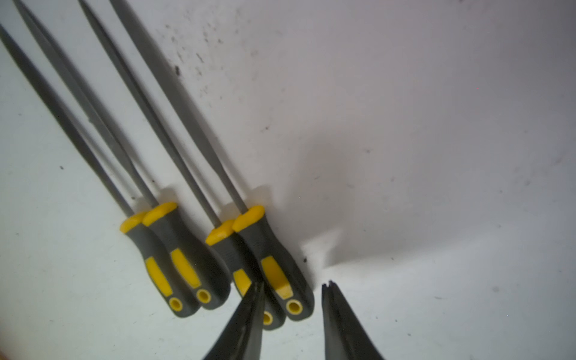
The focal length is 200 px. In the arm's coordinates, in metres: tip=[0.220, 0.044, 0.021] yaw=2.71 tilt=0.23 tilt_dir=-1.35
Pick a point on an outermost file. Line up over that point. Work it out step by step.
Outermost file: pixel (274, 262)
Spot straight below the gripper: (289, 292)
Error right in the picture: about -0.008 m
Error up in the picture: about 0.013 m
Picture right, in the arm's axes = (cos(yaw), sin(yaw)) = (cos(2.71), sin(2.71)) = (-0.908, 0.418)
Picture up, in the arm's axes = (-sin(yaw), cos(yaw)) = (-0.418, -0.908)
Move = error right * picture right + error up * picture up = -0.008 * (-0.908, 0.418) + 0.013 * (-0.418, -0.908) = (0.002, -0.015) m
Target = tip + move = (0.220, 0.044) + (0.002, -0.015) = (0.222, 0.029) m
Distance to move = sqrt(0.002^2 + (-0.015)^2) = 0.015 m
Lined up to begin with (within 0.02 m)? 0.015 < 0.02, so yes
